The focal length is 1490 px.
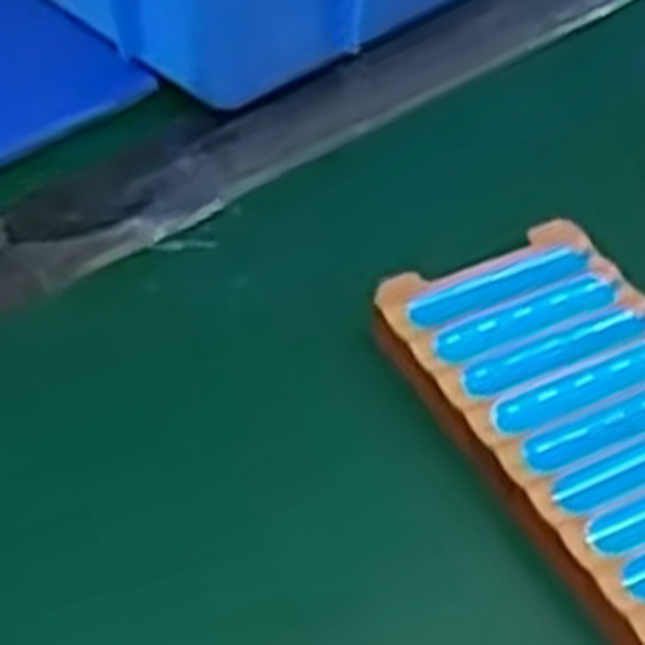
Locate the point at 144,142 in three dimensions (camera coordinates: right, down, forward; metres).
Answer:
(-0.062, -0.063, 0.531)

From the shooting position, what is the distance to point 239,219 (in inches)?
19.70

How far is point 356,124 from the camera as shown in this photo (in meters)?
0.531

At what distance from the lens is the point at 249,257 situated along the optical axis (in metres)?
0.490

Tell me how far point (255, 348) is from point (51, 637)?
0.120 meters

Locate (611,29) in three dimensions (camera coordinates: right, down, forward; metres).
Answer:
(0.113, -0.114, 0.591)

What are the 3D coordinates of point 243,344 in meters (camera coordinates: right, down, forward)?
(-0.024, 0.007, 0.463)

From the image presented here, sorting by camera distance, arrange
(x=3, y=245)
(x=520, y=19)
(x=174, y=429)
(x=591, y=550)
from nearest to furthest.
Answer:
(x=591, y=550) → (x=174, y=429) → (x=3, y=245) → (x=520, y=19)

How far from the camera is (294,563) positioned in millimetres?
410

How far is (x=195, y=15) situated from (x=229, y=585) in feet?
0.679

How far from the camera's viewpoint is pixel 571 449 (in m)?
0.411

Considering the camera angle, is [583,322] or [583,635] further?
[583,322]

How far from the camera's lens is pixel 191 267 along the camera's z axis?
48.2cm

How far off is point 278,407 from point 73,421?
0.061 meters

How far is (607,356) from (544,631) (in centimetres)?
8.7

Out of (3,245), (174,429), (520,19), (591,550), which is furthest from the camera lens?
(520,19)

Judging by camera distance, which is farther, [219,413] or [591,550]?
[219,413]

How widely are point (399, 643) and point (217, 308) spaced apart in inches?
5.12

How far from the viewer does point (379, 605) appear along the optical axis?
40.2 centimetres

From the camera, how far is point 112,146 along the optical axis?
53.0 centimetres

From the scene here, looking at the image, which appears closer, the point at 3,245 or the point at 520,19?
the point at 3,245

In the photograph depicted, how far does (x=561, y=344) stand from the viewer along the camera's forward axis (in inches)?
17.42

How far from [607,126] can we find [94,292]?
204mm
